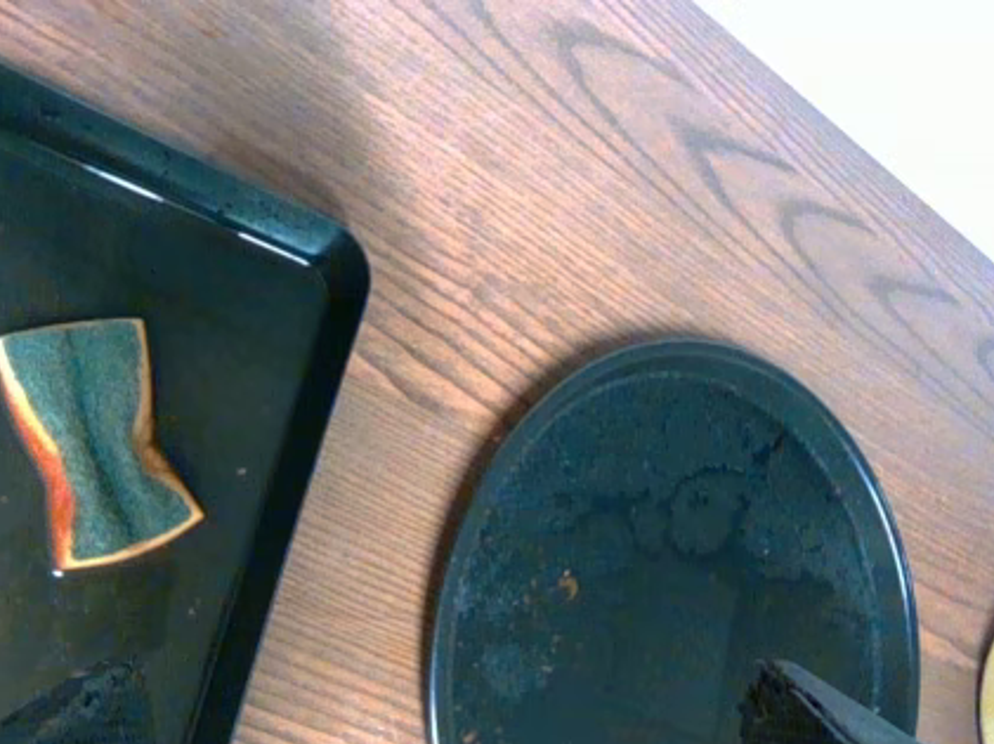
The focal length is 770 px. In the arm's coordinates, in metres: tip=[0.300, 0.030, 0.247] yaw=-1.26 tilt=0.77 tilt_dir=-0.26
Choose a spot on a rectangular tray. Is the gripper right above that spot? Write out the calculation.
Rectangular tray: at (10, 220)
Where the gripper would land: (156, 596)
Error right in the picture ≈ -0.068 m
Error up in the picture ≈ 0.149 m
Picture right, in the arm's axes = (cos(yaw), sin(yaw)) = (cos(-1.26), sin(-1.26)) = (0.306, -0.952)
Picture up, in the arm's axes = (-sin(yaw), cos(yaw)) = (0.952, 0.306)
Move = error right × picture right + error up × picture up = -0.068 × (0.306, -0.952) + 0.149 × (0.952, 0.306) = (0.121, 0.110) m
New position = tip + move = (0.300, 0.030) + (0.121, 0.110) = (0.421, 0.140) m
Length of the move = √(0.121² + 0.110²) = 0.164 m
Lined up (within 0.02 m)? 0.164 ≥ 0.02, so no
